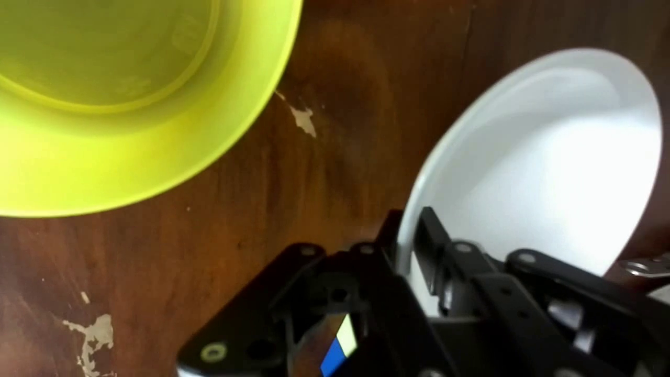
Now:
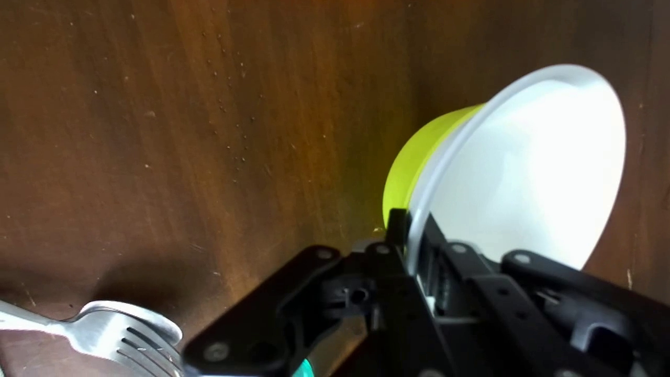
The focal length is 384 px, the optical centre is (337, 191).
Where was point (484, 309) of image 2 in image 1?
on the gripper
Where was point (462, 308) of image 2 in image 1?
on the gripper
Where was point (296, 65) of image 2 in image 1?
out of view
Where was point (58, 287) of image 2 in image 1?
out of view
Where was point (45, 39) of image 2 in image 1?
out of view
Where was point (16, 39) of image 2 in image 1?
out of view
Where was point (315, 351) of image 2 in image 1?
on the gripper
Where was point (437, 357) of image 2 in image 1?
on the gripper
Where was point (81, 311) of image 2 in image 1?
out of view
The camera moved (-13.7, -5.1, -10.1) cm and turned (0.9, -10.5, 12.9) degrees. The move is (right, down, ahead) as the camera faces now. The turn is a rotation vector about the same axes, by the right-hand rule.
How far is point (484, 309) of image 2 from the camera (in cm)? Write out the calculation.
Same point in image 1: it moves with the camera, so can't triangulate
Estimated depth ≈ 9.4 cm
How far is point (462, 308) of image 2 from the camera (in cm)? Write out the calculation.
Same point in image 1: it moves with the camera, so can't triangulate
Estimated depth ≈ 10.9 cm
